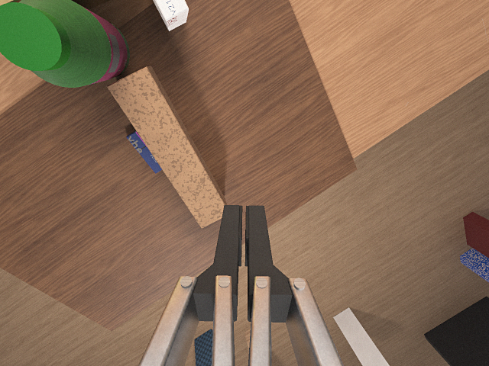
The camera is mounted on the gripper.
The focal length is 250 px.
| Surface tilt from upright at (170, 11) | 89 deg |
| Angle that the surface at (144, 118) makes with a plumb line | 90 deg |
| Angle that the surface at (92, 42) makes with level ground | 63 deg |
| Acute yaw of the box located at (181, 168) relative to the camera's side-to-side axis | 67 deg |
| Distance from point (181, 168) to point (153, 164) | 5.1 centimeters |
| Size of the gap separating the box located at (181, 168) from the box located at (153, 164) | 0.6 centimeters |
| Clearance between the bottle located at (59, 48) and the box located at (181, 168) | 0.4 centimeters |
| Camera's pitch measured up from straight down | 29 deg |
